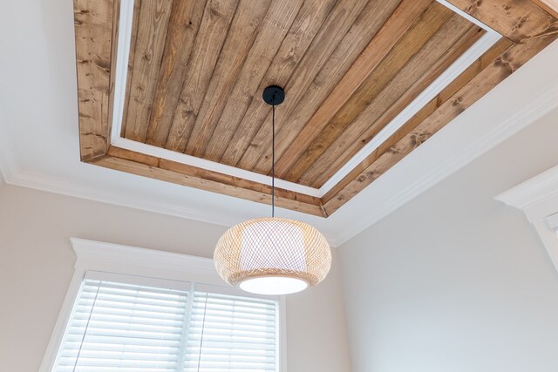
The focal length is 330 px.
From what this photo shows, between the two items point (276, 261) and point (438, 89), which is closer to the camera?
point (276, 261)

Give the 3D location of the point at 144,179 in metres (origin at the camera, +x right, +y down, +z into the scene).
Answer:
(-0.99, -0.05, 2.39)

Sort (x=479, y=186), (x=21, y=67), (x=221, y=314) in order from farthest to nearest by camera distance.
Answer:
(x=221, y=314), (x=479, y=186), (x=21, y=67)

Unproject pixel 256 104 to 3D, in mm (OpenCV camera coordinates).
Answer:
(-133, -489, 1952)

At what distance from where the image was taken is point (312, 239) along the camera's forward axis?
1.50 metres

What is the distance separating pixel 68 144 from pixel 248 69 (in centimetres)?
129

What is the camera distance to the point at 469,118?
192cm

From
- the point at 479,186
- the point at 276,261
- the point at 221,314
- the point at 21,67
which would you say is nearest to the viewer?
the point at 276,261

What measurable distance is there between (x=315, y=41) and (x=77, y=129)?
152 centimetres

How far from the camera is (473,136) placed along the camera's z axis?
204 cm

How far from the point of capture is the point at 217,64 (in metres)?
1.72

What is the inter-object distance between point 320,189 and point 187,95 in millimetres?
1353

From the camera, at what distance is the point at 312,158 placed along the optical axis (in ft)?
7.87

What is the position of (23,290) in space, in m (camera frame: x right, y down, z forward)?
(-1.60, 0.65, 2.04)

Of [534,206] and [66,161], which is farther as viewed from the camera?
[66,161]

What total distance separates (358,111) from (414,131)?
357mm

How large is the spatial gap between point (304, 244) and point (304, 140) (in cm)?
97

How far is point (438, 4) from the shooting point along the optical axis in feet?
4.80

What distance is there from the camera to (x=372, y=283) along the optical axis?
2711 millimetres

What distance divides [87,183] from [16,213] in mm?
470

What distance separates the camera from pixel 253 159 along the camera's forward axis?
7.86ft

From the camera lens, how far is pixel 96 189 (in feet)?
8.18

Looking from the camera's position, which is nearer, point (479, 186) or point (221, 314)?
point (479, 186)
